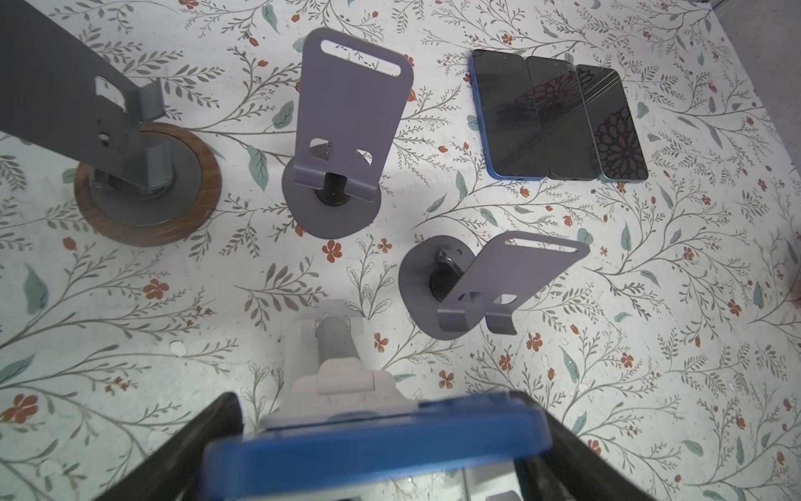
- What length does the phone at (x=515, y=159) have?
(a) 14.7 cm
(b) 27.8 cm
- a
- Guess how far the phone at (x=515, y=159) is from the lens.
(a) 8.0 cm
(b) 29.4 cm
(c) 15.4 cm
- b
